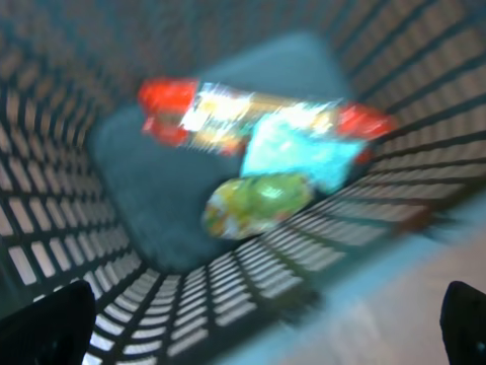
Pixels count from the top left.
### If this image were a map with north pointing down, which of the red packet @ [242, 105] or the green packet @ [256, 198] would lie further north?
The green packet.

### Suppose the light blue packet @ [297, 152] was the goal and the gripper had been traveling to the right as the camera sees it. Has it stopped short or overshot?
Stopped short.

### If someone crossed the light blue packet @ [297, 152] over to the gripper's opposite side, would it move right or left as seen by the camera?
Left.

